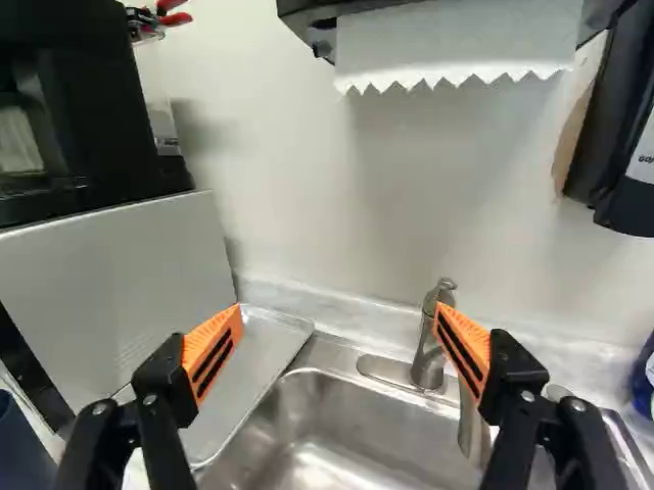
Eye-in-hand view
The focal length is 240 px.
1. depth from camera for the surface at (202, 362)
5 inches
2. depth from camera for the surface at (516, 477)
3 inches
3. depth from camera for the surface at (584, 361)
16 inches
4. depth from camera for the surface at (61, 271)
12 inches
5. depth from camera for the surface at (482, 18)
7 inches
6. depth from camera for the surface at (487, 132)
14 inches
